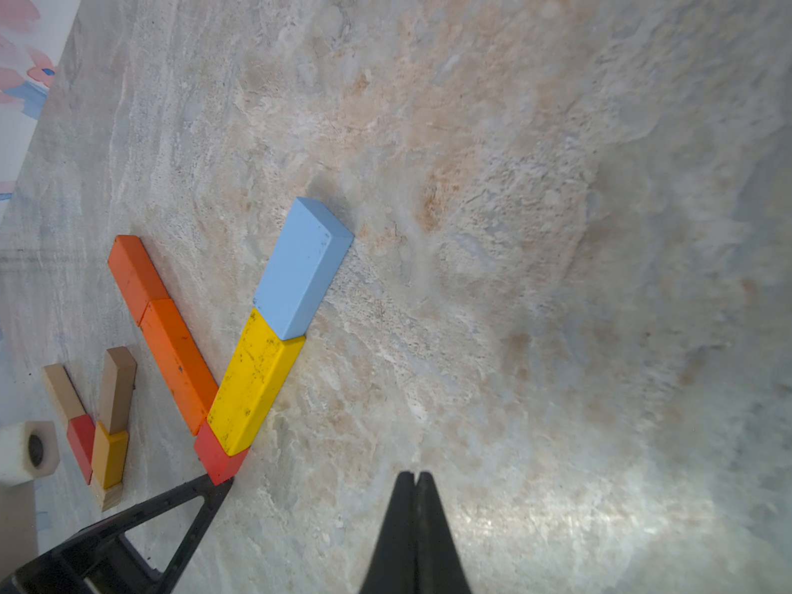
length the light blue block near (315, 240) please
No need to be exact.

0.06 metres

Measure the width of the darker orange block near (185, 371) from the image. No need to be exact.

0.03 metres

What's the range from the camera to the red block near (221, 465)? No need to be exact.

0.21 metres

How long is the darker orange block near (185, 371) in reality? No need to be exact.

0.09 metres

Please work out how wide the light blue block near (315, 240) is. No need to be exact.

0.03 metres

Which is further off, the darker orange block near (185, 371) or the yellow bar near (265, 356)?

the darker orange block

